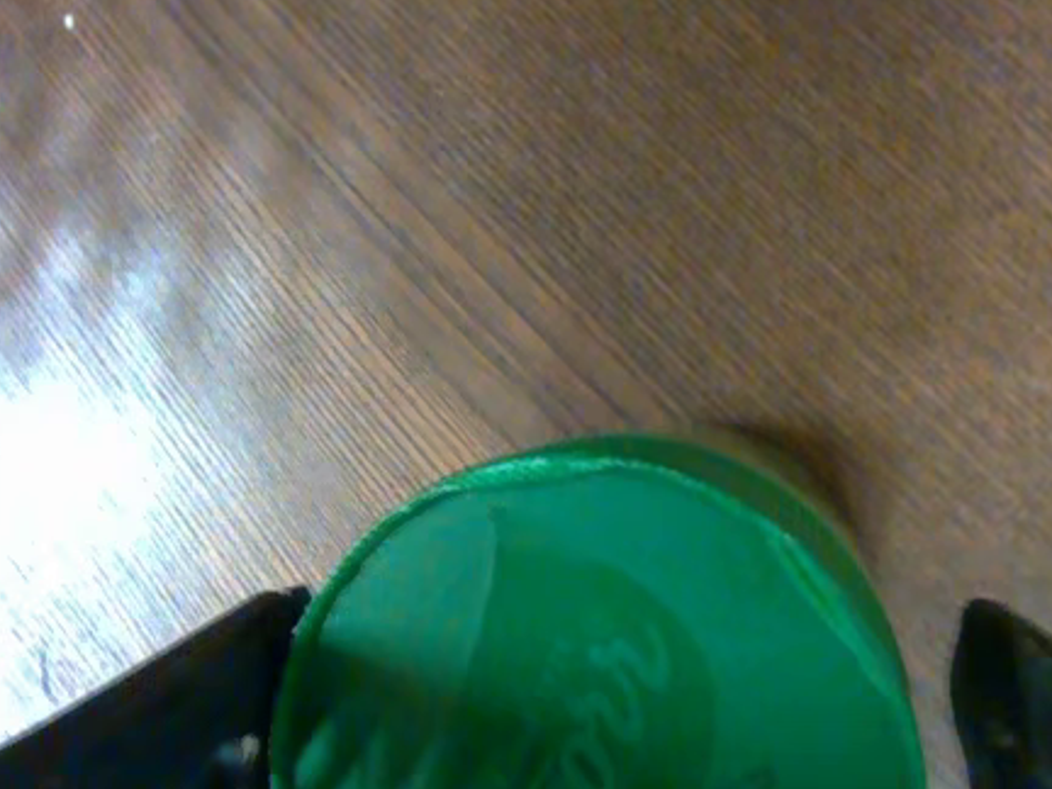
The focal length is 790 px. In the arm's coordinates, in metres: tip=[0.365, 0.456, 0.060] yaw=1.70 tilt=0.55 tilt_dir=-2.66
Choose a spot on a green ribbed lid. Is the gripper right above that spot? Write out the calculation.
Green ribbed lid: at (600, 627)
Where the gripper would land: (614, 643)
Gap right in the picture ≈ 0.003 m
Gap up in the picture ≈ 0.007 m
Picture right, in the arm's axes = (cos(yaw), sin(yaw)) = (cos(1.70), sin(1.70)) = (-0.129, 0.992)
Picture up, in the arm's axes = (-sin(yaw), cos(yaw)) = (-0.992, -0.129)
Move = gap right * picture right + gap up * picture up = 0.003 * (-0.129, 0.992) + 0.007 * (-0.992, -0.129) = (-0.007, 0.002) m
New position = tip + move = (0.365, 0.456) + (-0.007, 0.002) = (0.358, 0.458) m
Length of the move = sqrt((-0.007)^2 + 0.002^2) = 0.007 m
Lined up (within 0.02 m)? 0.007 < 0.02, so yes
